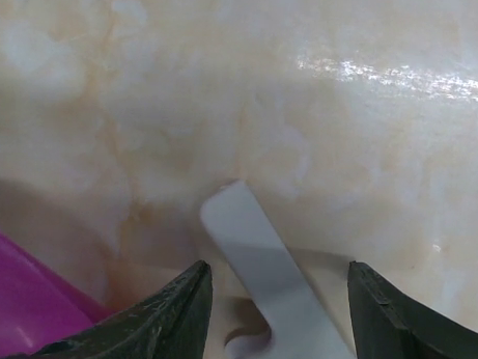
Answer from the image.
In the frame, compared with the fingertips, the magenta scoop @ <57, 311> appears lower.
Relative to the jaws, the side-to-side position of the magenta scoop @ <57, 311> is 0.072 m to the left.
